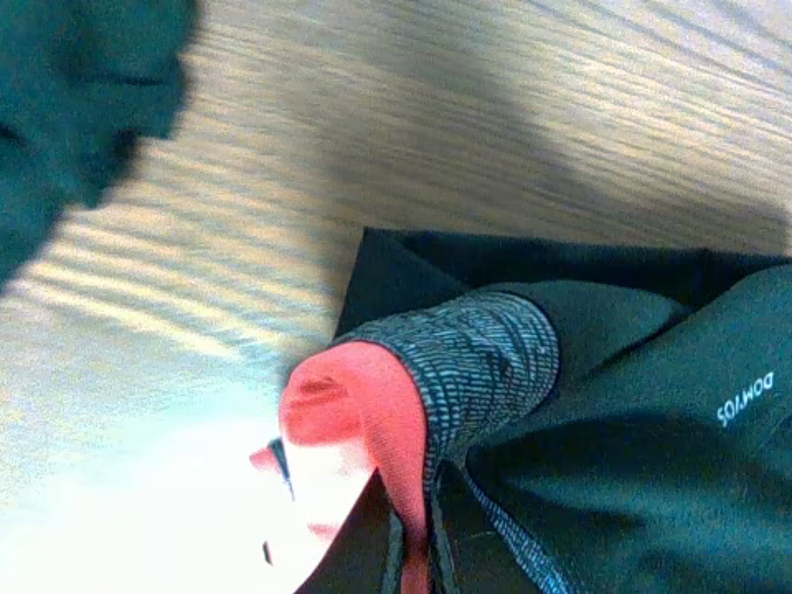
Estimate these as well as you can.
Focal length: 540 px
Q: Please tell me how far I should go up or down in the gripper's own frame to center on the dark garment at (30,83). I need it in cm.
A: 5.8 centimetres up.
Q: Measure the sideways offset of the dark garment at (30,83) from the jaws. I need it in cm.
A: 13.2 centimetres to the left.
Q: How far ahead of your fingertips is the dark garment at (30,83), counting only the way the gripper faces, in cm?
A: 12.4 centimetres.
